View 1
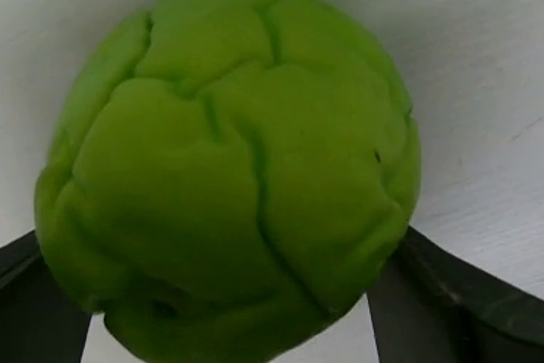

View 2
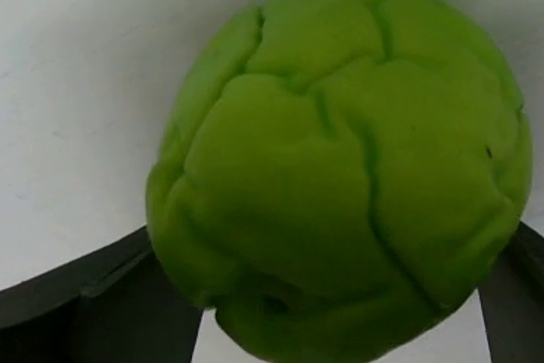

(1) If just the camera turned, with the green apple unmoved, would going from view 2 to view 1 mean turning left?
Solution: no
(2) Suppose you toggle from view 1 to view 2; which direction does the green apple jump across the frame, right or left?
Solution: right
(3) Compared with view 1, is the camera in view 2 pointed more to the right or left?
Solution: left
